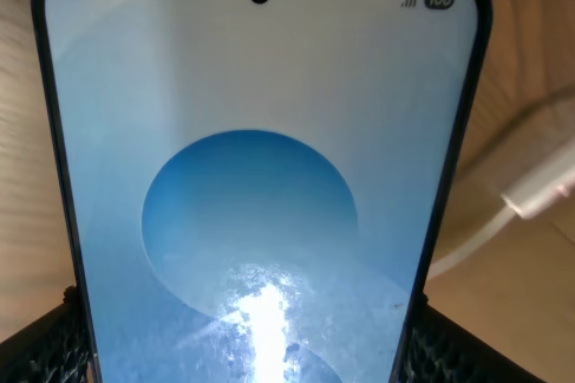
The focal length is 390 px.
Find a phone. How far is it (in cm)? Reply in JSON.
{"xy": [260, 96], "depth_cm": 6.9}
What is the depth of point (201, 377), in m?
0.09
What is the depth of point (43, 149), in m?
0.12
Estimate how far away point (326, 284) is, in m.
0.08
